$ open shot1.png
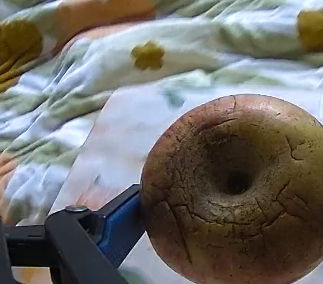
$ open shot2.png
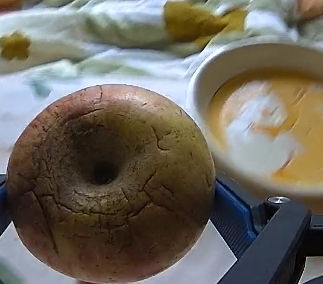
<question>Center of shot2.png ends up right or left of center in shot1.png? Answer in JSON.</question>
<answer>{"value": "right"}</answer>
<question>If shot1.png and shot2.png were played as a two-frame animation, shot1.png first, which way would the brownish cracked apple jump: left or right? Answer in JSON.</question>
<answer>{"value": "left"}</answer>
